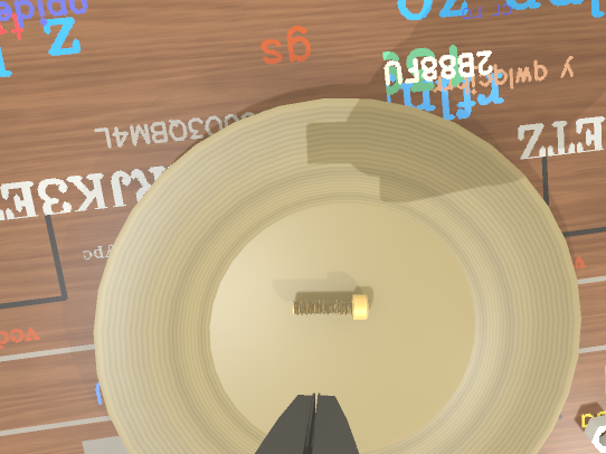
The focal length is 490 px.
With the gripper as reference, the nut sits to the right.
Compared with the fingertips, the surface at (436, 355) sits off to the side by 5 cm right.
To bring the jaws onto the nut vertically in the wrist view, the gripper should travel 11 cm down.
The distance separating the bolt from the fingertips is 11 cm.
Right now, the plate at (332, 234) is 12 cm from the gripper tips.
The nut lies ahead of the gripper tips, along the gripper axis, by 12 cm.
